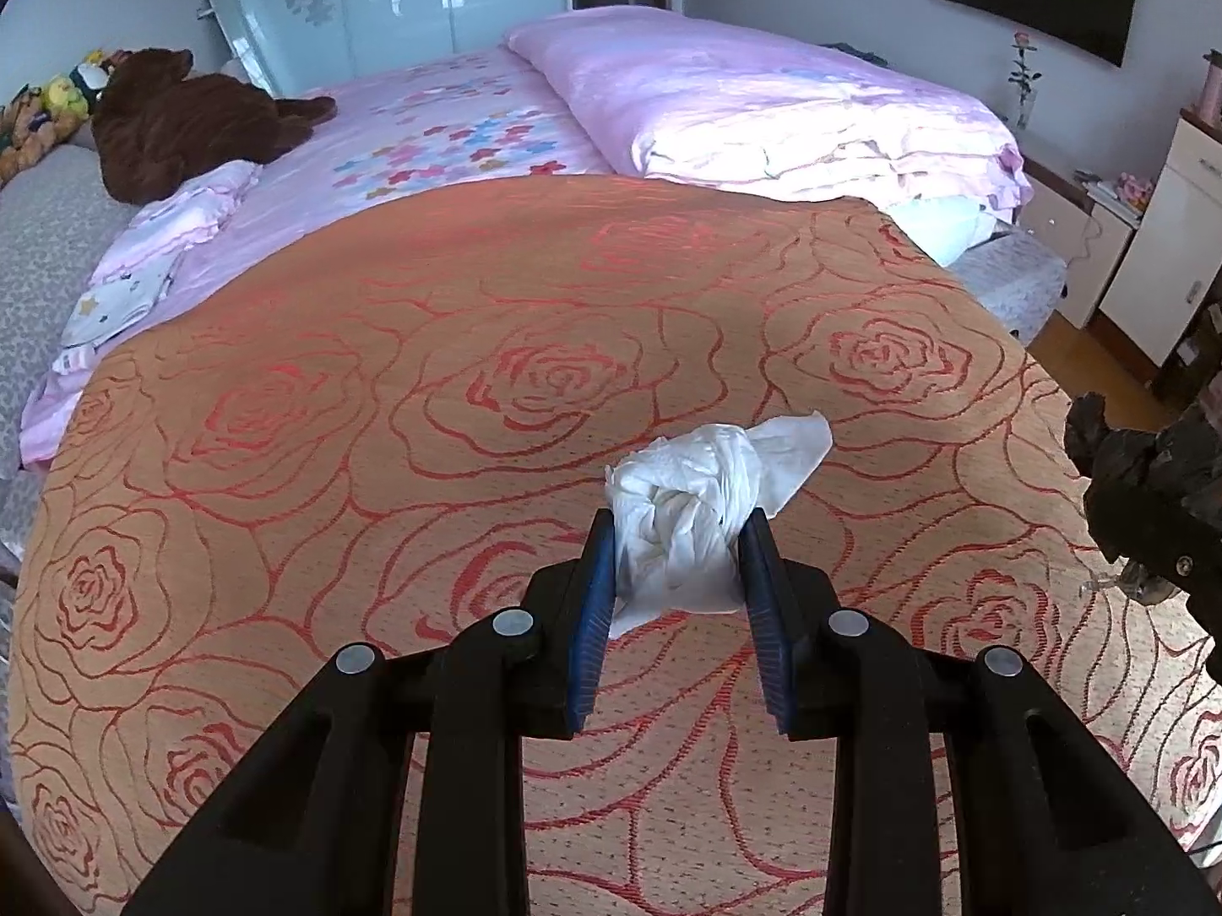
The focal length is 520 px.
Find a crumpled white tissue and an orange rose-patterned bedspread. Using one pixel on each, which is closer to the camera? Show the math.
Crumpled white tissue: at (693, 514), depth ≈ 10.9 cm
Orange rose-patterned bedspread: at (423, 430), depth ≈ 18.7 cm
Compare the depths: 10.9 < 18.7
Closer to the camera: crumpled white tissue
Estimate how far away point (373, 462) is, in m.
0.17
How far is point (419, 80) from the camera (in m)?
1.33
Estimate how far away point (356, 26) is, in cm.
213.5
